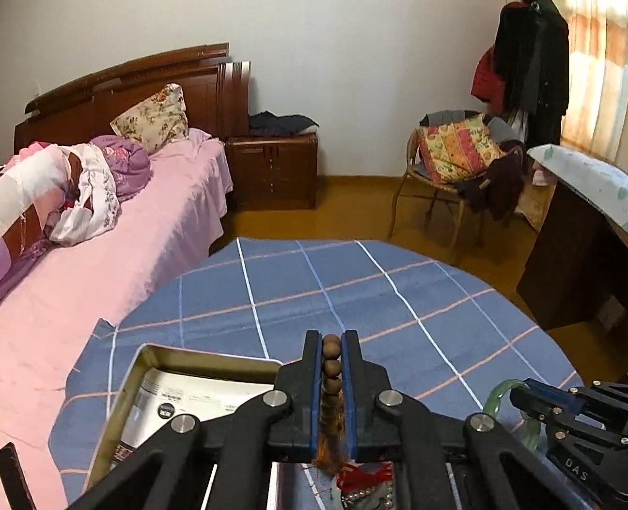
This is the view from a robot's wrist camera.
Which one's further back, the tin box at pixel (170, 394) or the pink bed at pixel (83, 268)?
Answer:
the pink bed
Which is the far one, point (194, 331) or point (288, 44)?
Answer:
Point (288, 44) is the farther one.
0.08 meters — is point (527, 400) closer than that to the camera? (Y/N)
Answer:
N
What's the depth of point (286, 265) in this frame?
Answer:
It's roughly 0.42 meters from the lens.
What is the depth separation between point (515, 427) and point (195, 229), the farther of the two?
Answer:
Point (195, 229) is 0.81 meters farther back.
